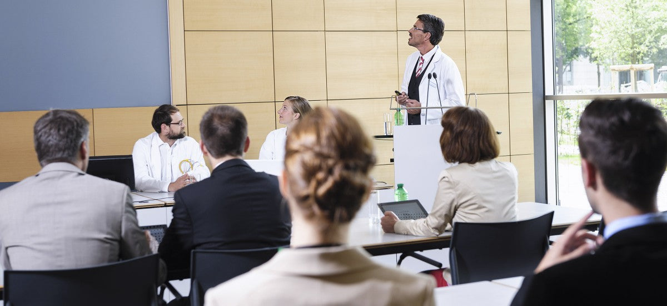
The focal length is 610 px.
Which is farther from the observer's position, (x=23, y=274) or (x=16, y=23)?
(x=16, y=23)

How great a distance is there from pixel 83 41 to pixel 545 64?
5.27 m

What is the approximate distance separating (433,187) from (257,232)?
199 centimetres

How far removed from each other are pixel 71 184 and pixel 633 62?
5.97 meters

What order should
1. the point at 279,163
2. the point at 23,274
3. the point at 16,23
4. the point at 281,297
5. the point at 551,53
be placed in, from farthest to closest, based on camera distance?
the point at 551,53
the point at 16,23
the point at 279,163
the point at 23,274
the point at 281,297

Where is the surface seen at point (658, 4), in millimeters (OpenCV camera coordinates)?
(3203, -1463, 6043)

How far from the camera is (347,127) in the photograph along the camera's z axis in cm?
103

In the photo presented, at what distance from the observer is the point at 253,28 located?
642 centimetres

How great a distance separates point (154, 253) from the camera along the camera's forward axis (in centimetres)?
226

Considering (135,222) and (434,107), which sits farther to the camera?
(434,107)

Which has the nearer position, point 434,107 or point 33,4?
point 434,107

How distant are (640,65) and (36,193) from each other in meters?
6.03

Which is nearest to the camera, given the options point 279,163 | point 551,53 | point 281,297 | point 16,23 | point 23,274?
point 281,297

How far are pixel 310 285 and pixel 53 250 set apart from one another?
1423mm

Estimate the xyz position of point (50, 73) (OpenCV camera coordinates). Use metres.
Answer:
(-2.73, -0.77, 5.93)

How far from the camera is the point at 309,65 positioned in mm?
6633

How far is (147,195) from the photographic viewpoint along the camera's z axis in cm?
464

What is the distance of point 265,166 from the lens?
4.23 meters

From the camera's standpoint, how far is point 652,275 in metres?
1.11

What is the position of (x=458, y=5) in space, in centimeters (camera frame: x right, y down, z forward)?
(145, -171, 711)

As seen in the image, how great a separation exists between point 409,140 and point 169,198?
69.2 inches

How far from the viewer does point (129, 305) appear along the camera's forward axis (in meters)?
2.14

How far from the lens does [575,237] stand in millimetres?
1237
